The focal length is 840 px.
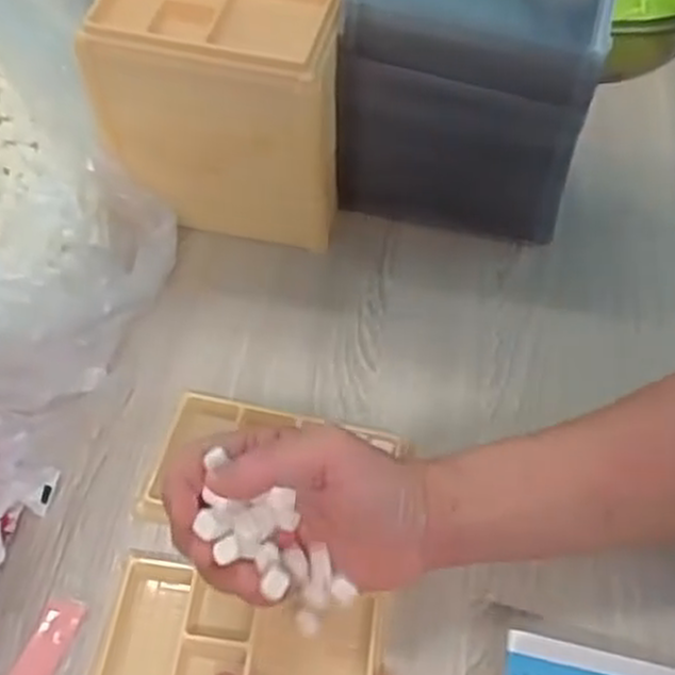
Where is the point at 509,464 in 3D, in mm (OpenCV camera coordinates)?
(76, 56, 379)

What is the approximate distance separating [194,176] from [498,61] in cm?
19.5

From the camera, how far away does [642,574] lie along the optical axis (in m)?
0.427

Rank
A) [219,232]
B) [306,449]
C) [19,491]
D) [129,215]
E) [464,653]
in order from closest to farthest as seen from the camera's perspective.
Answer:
[306,449], [464,653], [19,491], [129,215], [219,232]

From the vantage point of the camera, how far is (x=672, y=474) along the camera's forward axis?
0.375 m

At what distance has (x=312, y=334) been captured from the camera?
519 millimetres

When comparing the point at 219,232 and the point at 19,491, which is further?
the point at 219,232

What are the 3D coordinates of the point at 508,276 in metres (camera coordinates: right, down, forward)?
(0.109, -0.040, 0.537)

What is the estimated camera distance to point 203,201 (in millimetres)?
533

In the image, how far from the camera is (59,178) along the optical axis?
0.522 meters

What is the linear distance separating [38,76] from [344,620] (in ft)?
1.284

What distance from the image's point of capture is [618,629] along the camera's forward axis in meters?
0.415

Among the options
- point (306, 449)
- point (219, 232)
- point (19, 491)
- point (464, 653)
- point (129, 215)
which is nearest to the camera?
point (306, 449)

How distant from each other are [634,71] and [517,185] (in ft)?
0.684

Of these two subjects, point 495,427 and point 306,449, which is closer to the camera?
point 306,449

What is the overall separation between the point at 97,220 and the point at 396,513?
269 mm

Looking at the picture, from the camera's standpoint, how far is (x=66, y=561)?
1.457ft

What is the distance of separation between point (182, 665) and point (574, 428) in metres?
0.216

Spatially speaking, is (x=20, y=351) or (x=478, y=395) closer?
(x=20, y=351)

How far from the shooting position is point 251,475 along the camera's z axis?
0.348 m

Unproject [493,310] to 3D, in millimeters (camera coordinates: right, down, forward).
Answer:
(97, -17, 525)

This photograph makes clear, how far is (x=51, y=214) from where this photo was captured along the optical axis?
1.653 feet

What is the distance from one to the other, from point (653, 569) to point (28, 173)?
450 millimetres
